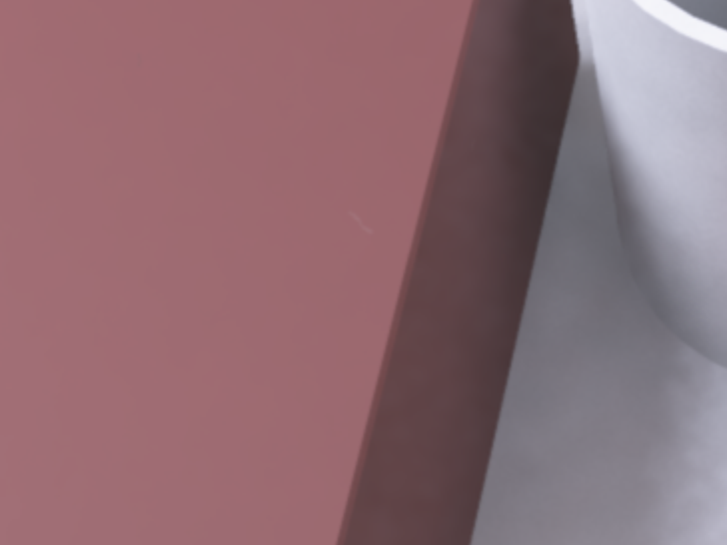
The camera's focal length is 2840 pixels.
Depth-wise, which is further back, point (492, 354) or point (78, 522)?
point (492, 354)
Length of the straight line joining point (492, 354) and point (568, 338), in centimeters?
2.3
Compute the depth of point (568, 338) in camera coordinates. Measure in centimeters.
47.3
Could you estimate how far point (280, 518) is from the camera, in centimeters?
37.5
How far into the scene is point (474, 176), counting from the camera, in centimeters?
42.5
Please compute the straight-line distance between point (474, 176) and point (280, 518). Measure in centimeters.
7.4
